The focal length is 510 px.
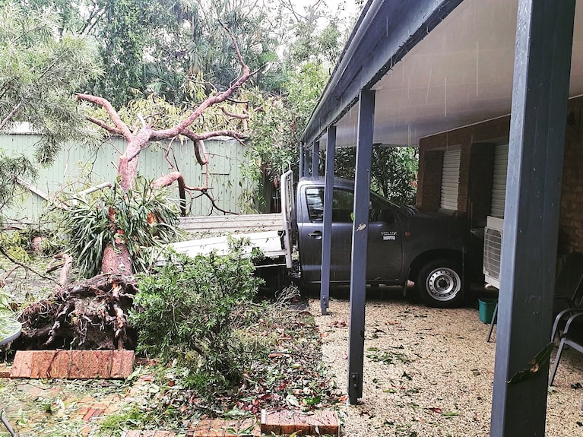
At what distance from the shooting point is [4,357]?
5.32 metres

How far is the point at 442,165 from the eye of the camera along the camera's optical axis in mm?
10924

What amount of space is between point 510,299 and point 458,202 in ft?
26.7

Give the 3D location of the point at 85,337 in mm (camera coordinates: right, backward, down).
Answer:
(-2128, -5217, 1224)

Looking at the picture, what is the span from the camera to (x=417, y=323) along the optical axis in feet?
21.1

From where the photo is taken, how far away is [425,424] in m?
3.67

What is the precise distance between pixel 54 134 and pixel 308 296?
4.35 meters

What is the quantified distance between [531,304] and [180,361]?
3.09m

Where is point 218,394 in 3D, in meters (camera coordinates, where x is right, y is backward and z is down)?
(-0.58, -4.04, 1.40)

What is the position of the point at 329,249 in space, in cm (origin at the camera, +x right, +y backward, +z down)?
(50, -672, 41)

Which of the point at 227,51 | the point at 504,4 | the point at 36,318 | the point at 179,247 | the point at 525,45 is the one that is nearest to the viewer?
the point at 525,45

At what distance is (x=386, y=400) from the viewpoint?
162 inches

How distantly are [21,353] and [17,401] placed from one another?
32.8 inches

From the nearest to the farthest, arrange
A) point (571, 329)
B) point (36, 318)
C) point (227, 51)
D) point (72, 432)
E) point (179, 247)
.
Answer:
point (72, 432), point (571, 329), point (36, 318), point (179, 247), point (227, 51)

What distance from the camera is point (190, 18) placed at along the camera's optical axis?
22.1 metres

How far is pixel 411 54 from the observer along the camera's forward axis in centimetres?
347

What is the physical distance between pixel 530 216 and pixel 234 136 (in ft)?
33.7

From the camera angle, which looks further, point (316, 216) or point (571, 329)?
point (316, 216)

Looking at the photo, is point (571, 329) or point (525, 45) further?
point (571, 329)

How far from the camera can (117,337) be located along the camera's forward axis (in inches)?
205

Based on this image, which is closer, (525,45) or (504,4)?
(525,45)

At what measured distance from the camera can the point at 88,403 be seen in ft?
13.7

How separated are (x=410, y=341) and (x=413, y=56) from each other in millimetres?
3310
